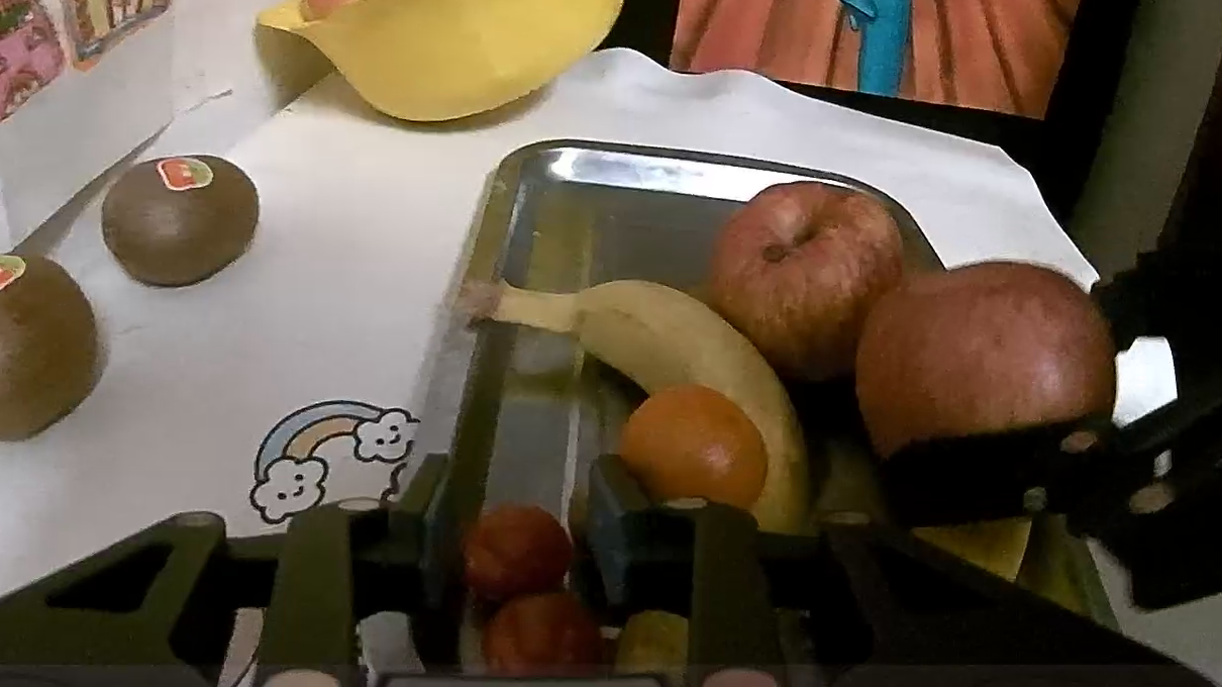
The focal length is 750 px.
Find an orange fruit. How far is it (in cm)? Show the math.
Position in the image: (686, 445)
Edge pixels: (621, 437), (765, 451)
Span in the image = √((765 - 621)² + (451 - 437)²) = 145 px
Real span ≈ 3.2 cm
Distance from the camera = focal length · real span / span in the image = 750 · 3.2 / 145 = 16.6 cm
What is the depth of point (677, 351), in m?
0.22
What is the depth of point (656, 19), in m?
0.77
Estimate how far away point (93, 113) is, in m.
0.26
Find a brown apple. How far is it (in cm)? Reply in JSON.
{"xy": [804, 258], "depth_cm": 20.5}
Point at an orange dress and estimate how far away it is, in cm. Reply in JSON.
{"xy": [758, 7], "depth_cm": 76.5}
